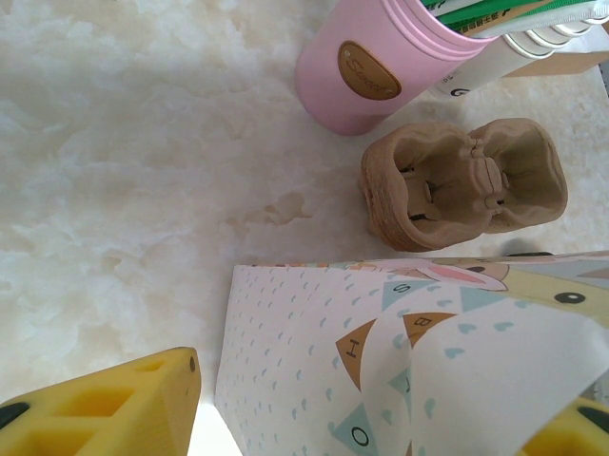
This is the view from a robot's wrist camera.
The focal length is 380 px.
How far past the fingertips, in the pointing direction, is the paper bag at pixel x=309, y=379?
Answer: about 1 in
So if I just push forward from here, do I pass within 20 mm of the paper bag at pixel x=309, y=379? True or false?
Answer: false
